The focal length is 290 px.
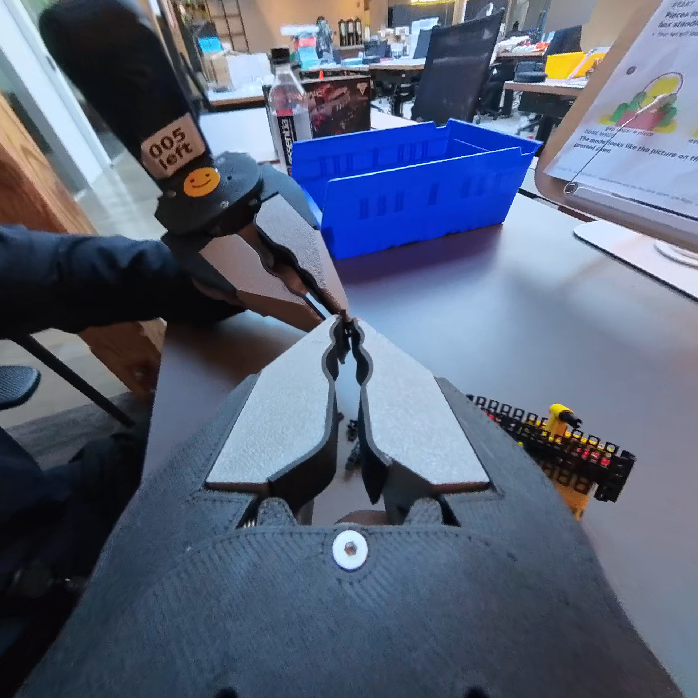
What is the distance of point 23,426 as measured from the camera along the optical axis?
1.148 metres

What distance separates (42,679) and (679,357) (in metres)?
0.385

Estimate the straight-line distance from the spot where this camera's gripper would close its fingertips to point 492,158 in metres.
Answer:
0.343

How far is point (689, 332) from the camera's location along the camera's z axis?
266mm

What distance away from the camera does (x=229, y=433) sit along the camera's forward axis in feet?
0.248

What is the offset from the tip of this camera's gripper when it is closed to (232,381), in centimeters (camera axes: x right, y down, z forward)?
(-10.5, 4.3, 11.1)

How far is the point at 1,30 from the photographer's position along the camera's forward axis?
281.9 cm

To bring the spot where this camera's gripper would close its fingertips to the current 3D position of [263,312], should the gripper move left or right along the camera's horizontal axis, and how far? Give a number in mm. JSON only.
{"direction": "left", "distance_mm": 49}

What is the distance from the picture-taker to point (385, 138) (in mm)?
486

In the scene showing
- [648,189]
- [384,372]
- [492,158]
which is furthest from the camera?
[492,158]

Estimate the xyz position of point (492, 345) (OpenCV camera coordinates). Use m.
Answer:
(0.133, -0.004, 0.273)

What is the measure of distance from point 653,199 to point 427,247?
22.2 cm

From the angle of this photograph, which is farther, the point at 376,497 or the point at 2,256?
the point at 2,256

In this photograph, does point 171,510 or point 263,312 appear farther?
point 263,312

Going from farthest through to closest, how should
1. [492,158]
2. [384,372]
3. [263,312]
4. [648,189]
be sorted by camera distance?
1. [492,158]
2. [648,189]
3. [263,312]
4. [384,372]

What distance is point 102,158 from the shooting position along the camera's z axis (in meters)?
4.055

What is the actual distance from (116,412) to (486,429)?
1186 mm

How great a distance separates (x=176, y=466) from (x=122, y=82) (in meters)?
0.181

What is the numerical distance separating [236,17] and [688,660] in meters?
7.690

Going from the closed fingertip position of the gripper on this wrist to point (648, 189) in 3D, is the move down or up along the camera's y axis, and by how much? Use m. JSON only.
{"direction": "up", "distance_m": 0.138}

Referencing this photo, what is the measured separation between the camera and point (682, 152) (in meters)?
0.264

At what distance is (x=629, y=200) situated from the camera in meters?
0.290

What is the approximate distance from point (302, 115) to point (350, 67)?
179.90 inches

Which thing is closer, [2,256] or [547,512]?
[547,512]

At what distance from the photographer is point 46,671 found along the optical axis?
40 mm

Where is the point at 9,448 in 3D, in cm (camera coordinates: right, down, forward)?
(-32.7, 9.6, 28.2)

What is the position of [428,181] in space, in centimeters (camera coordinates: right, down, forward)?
(9.5, -20.0, 35.0)
